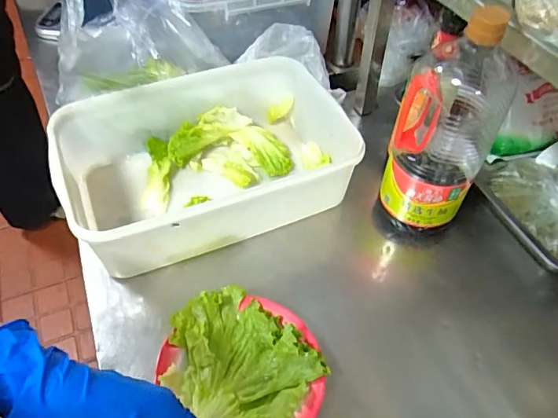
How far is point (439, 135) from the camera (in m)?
0.501
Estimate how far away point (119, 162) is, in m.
0.574
